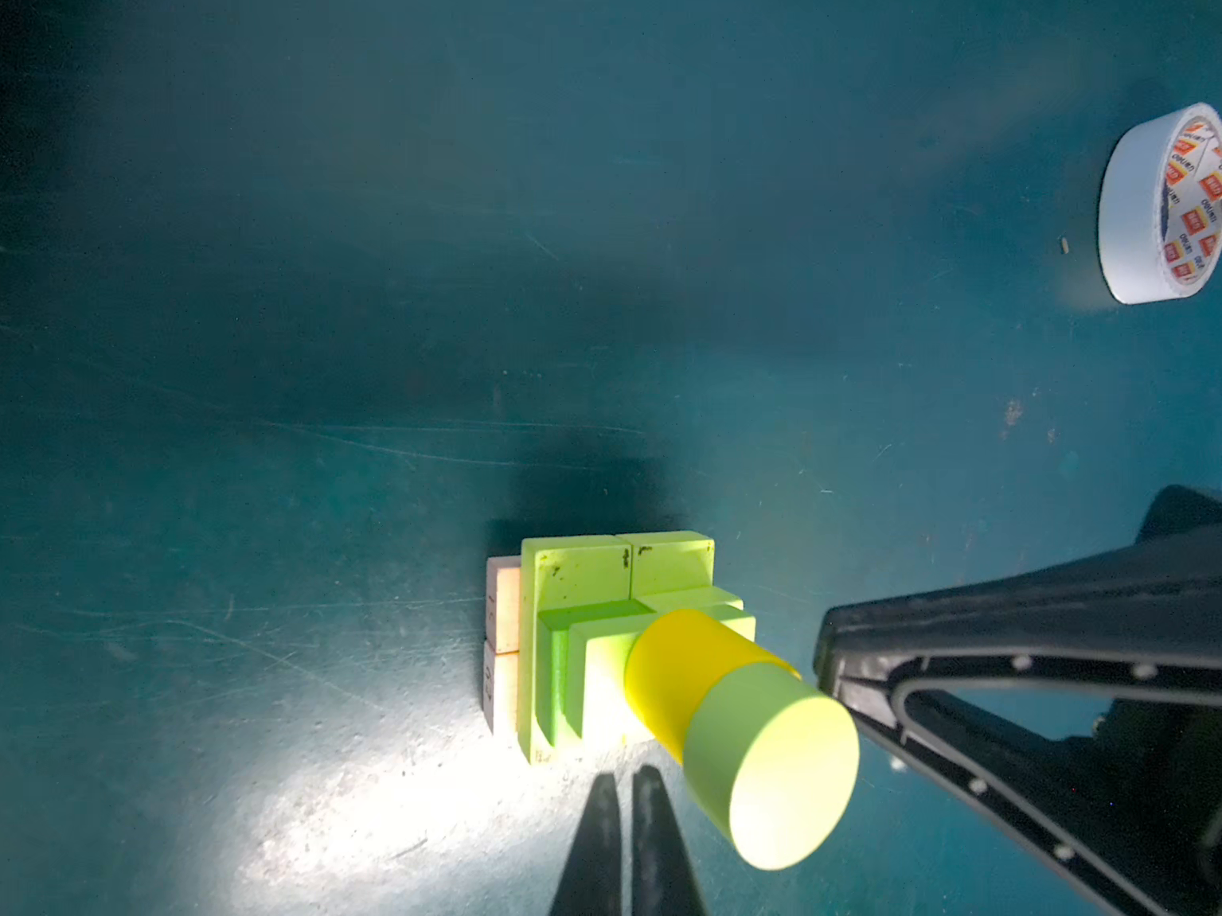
Operator: If a detector's box slid from the white tape roll onto the lime cylinder at pixel (759, 738) by mistake, did it slide left or right?
Robot: left
Operator: Which would a tape measure from the camera show a smaller reading for, the white tape roll or the lime cylinder at pixel (759, 738)?
Robot: the lime cylinder
Operator: Which wording, farther from or closer to, turns 'the lime cylinder at pixel (759, 738) is ___ the lens than the white tape roll' into an incorrect statement?
Robot: farther from
Operator: Suppose the white tape roll slid a tiny bit left within the picture. Would its on-screen distance from the lime cylinder at pixel (759, 738) grow?
Robot: no
